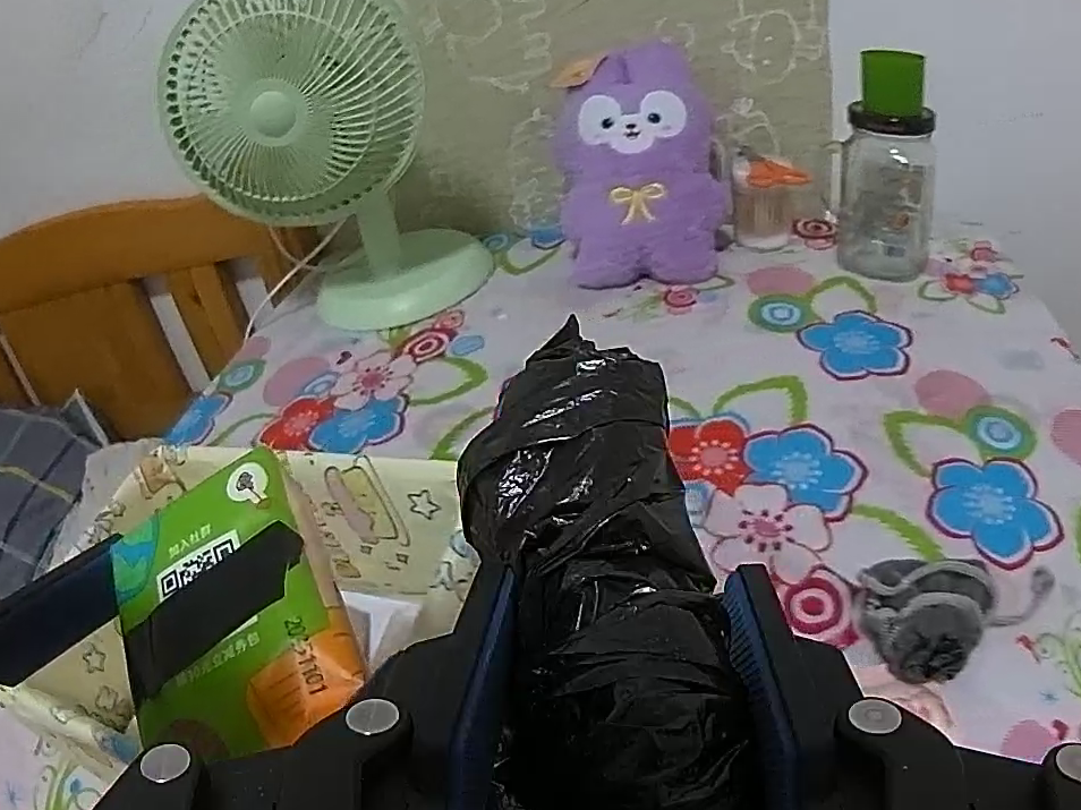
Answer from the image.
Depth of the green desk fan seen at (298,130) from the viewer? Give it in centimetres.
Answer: 42.5 cm
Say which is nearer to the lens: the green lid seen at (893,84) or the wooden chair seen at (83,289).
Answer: The green lid
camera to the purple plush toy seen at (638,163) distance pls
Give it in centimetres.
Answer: 54.0 cm
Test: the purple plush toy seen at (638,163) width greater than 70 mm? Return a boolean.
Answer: True
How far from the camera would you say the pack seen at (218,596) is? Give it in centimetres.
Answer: 12.2 cm
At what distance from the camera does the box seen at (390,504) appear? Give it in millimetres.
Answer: 281 mm
